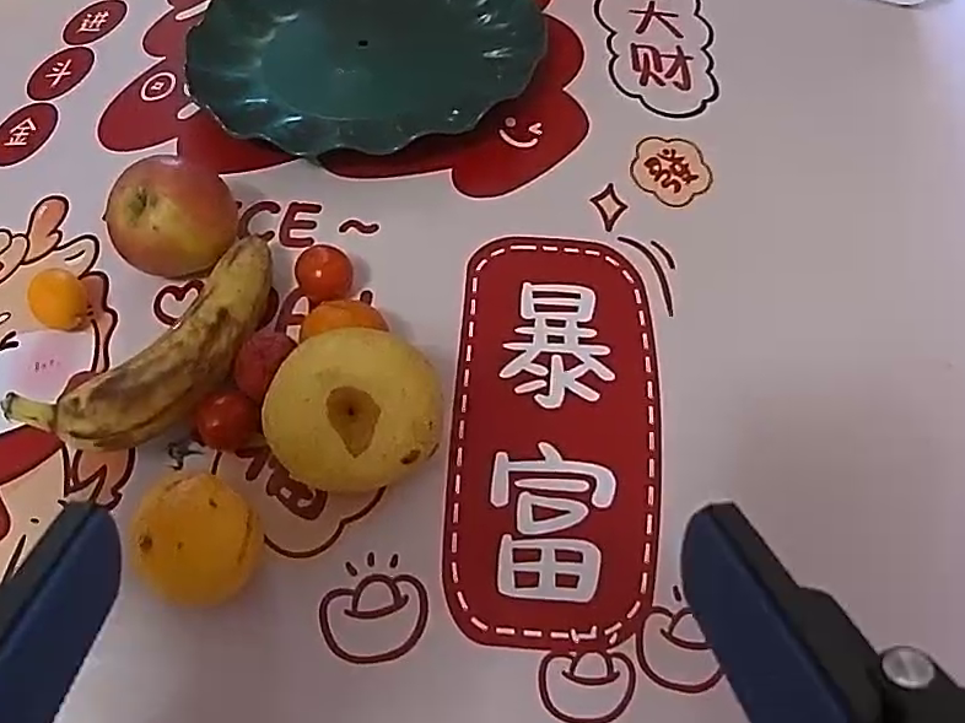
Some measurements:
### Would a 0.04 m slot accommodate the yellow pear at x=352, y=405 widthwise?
no

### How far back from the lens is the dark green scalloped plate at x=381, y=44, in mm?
approximately 485 mm

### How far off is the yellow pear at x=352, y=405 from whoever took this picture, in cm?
approximately 28.8 cm

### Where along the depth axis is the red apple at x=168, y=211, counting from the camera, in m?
approximately 0.352 m

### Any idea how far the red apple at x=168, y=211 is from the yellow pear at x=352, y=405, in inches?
approximately 5.6 in

